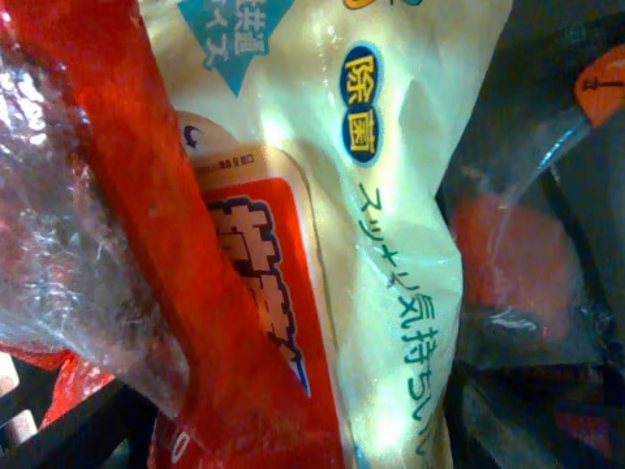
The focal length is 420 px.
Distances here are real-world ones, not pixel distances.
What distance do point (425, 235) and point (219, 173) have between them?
4.1 centimetres

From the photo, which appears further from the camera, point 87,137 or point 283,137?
point 283,137

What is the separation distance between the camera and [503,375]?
0.413 feet

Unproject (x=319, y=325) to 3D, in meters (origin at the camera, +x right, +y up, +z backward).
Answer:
(0.001, -0.017, -0.079)

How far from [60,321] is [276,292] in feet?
0.125

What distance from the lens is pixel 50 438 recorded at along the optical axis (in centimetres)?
6.2

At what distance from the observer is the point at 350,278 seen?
7.5cm

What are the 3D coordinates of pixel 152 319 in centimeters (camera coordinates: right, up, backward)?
(-2.4, -1.3, -6.3)

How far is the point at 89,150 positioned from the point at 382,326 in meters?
0.053

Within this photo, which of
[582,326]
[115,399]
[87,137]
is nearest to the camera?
[87,137]

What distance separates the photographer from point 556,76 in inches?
3.22

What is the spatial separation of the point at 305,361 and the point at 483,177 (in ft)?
0.167

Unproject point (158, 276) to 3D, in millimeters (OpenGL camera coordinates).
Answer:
(-23, -6, -62)

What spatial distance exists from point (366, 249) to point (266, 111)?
0.031 m

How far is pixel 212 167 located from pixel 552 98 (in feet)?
0.217

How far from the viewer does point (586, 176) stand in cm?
12.1

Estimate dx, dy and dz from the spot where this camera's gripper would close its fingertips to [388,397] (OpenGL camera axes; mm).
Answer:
(17, 5, 21)

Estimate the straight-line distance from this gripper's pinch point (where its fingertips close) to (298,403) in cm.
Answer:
1.3

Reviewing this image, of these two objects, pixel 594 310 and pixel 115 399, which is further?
pixel 594 310

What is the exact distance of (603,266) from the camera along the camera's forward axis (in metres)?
0.126

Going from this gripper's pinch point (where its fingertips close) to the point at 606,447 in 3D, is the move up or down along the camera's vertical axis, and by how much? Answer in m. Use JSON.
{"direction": "down", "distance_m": 0.029}

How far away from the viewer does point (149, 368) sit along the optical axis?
65 millimetres

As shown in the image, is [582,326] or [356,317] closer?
[356,317]

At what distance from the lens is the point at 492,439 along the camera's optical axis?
0.074 metres

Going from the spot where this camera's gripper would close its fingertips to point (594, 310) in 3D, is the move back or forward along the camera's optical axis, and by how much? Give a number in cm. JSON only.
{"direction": "forward", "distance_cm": 2.7}

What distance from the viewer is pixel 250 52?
0.256ft

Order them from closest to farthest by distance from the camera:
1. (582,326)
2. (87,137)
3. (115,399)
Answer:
1. (87,137)
2. (115,399)
3. (582,326)
